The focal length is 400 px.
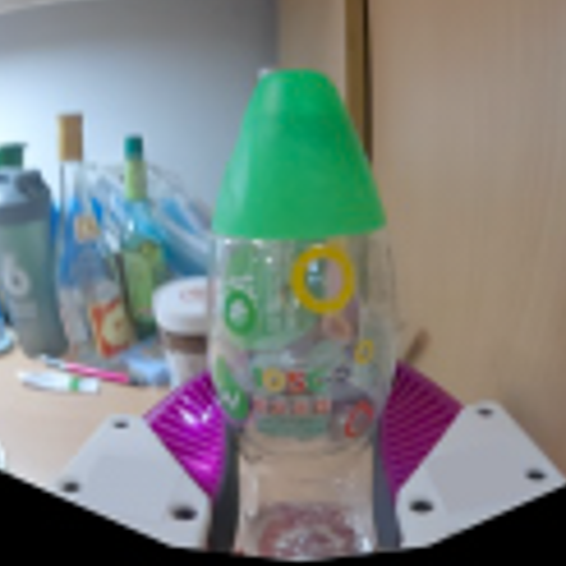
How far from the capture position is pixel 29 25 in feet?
1.600

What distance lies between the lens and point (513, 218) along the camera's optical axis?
175mm

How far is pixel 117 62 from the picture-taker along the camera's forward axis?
555 mm

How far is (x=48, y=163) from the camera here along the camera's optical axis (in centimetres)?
58.8

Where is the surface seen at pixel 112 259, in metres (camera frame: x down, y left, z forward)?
(-0.018, 0.186, 0.415)

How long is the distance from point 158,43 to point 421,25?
51.4 cm

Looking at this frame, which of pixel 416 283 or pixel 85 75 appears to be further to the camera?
pixel 85 75

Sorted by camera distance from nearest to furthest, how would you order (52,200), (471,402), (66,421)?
(471,402)
(66,421)
(52,200)

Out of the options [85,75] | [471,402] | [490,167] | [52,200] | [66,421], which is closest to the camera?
[490,167]

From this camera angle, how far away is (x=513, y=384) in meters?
0.188

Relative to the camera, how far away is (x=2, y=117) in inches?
21.09

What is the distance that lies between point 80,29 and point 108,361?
0.535 meters

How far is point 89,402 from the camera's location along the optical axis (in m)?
0.360

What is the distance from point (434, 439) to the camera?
3.70 inches

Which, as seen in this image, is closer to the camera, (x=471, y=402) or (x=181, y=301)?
(x=471, y=402)

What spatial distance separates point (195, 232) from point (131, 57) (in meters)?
0.363

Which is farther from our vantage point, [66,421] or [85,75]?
[85,75]

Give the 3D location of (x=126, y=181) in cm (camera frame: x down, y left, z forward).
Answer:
(-10.5, 17.4, 41.1)

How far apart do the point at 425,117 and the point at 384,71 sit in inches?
2.65

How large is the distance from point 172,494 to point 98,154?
2.144 ft

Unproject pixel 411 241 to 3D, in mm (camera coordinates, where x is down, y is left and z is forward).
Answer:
(-27, -91, 275)

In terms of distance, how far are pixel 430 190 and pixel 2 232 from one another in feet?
1.322

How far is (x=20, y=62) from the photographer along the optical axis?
50.9 centimetres
